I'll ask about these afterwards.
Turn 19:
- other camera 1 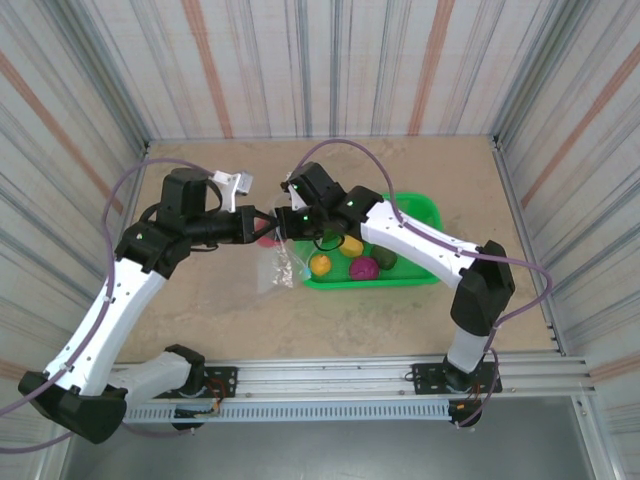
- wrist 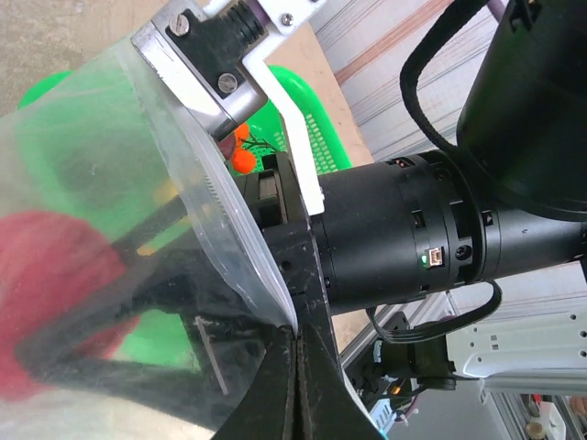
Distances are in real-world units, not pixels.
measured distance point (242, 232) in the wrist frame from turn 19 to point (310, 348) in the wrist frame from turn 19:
35 mm
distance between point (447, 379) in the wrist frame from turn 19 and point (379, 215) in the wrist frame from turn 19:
453 mm
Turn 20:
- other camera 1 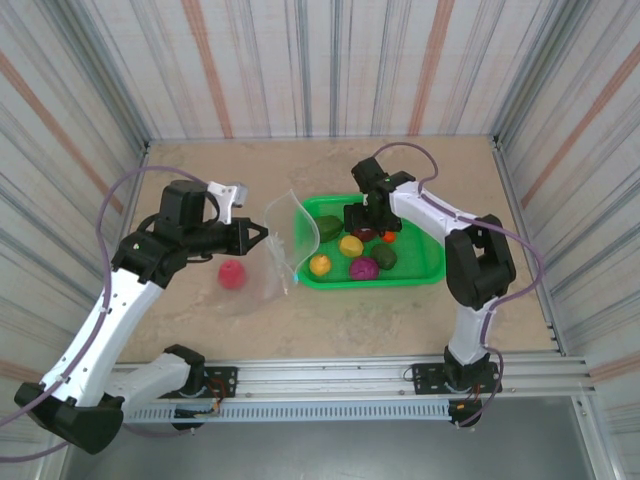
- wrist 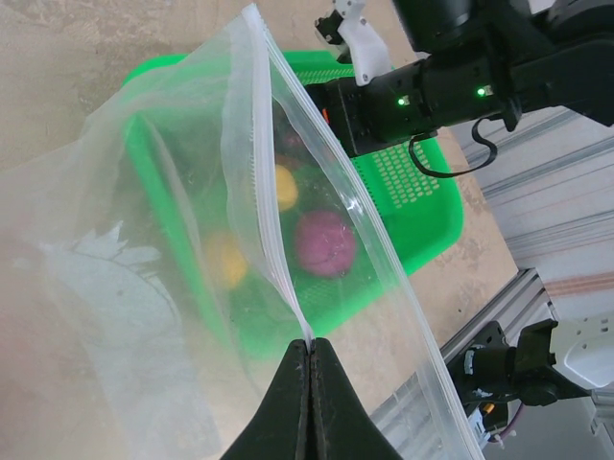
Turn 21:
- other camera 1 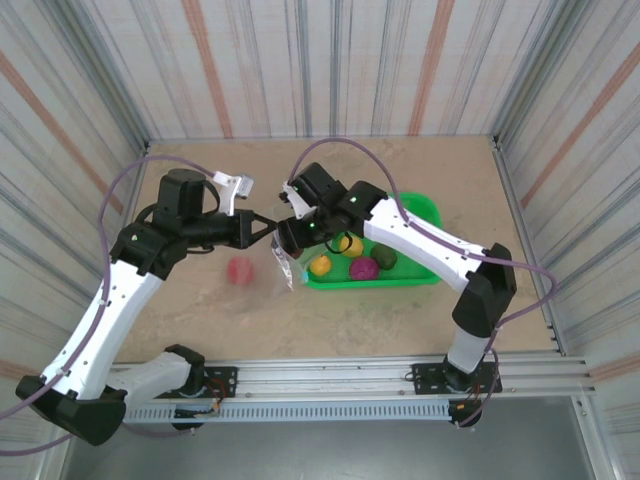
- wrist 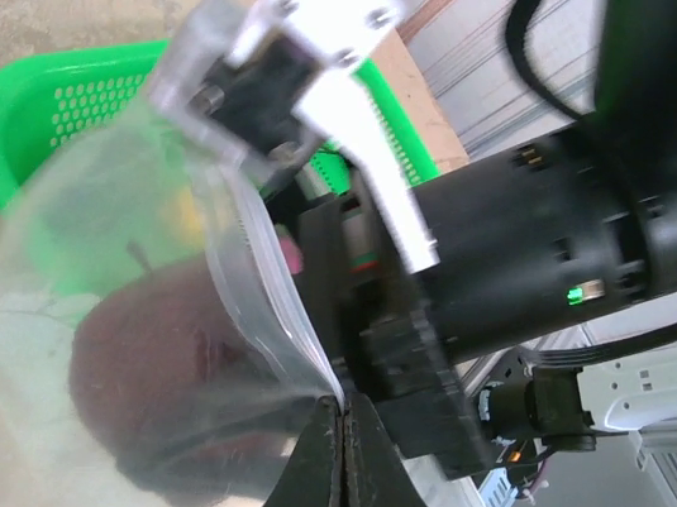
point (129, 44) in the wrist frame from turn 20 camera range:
400 mm
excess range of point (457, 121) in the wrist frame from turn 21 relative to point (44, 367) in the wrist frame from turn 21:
504 mm
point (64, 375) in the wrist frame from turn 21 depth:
310 mm
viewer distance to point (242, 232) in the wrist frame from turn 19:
96 mm
